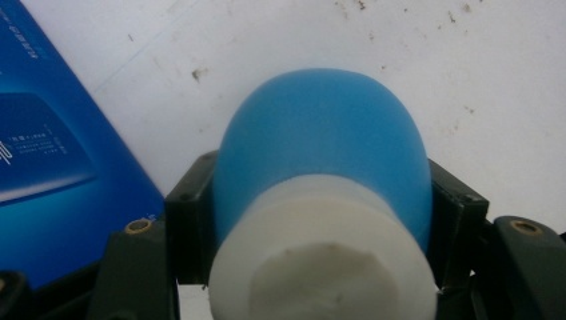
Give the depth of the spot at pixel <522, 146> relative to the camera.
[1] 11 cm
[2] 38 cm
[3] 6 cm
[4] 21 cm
4
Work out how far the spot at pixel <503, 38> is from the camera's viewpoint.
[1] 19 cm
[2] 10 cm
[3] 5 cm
1
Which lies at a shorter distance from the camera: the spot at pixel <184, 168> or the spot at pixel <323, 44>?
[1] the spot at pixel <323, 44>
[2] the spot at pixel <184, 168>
1
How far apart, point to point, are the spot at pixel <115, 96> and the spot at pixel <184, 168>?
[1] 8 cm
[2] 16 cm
1
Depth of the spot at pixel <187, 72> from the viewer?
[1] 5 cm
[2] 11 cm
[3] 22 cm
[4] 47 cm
3
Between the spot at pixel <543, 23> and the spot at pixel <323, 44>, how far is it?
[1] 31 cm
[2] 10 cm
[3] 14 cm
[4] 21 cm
3
